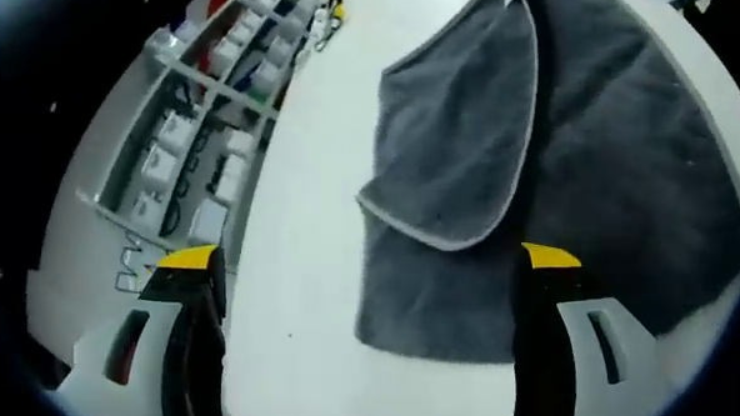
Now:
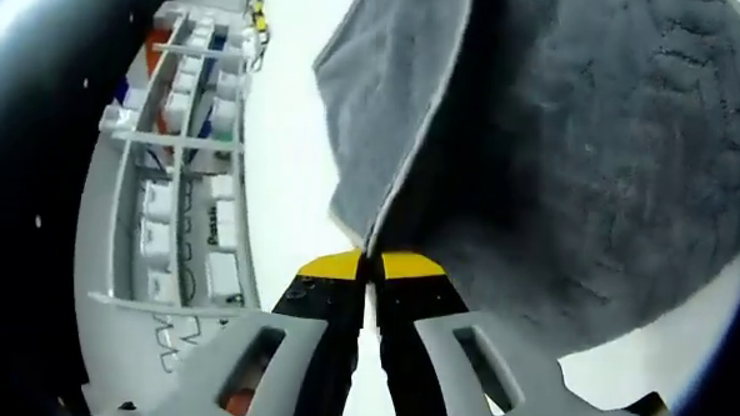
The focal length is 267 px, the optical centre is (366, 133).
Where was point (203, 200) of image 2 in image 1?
[216, 147]
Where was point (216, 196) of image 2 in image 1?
[231, 149]
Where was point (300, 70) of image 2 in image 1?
[365, 68]
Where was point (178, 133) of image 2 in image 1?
[217, 77]
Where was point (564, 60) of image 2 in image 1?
[584, 144]
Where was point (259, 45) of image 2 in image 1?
[328, 29]
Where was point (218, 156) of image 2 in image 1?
[246, 113]
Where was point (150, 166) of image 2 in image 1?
[179, 98]
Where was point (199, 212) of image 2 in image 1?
[208, 157]
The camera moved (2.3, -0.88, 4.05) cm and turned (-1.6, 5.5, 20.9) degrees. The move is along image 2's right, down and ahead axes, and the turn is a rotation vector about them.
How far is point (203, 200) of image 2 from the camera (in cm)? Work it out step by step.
Match in image 1: (216, 147)
Lens distortion: too large to triangulate
Depth ≈ 235.2 cm
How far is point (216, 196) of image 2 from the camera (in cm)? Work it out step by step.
Match in image 1: (231, 149)
Lens distortion: too large to triangulate
Depth ≈ 215.1 cm
